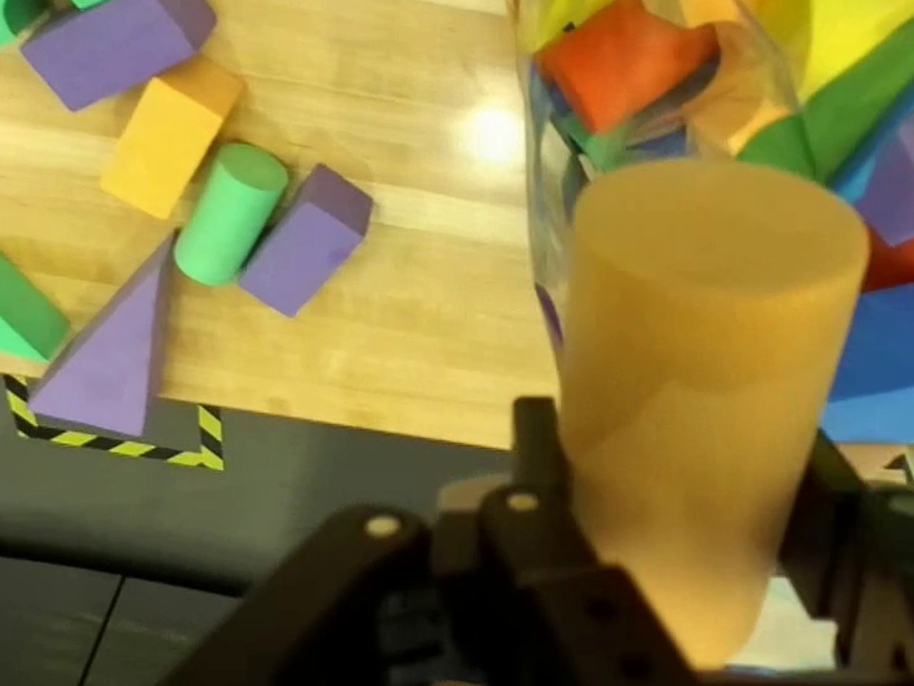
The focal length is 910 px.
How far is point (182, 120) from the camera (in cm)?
44.1
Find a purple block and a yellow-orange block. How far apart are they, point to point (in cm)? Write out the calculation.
Purple block: pixel (122, 40), depth ≈ 41.2 cm
Yellow-orange block: pixel (188, 96), depth ≈ 43.4 cm
Offset in the image plane ≈ 2.9 cm
Depth offset = 43.4 − 41.2 = 2.2 cm
Straight-line distance = √(offset in the image plane² + depth offset²) = √(2.9² + 2.2²) = 3.6 cm
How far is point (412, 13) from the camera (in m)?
0.439
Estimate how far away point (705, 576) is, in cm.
13.9
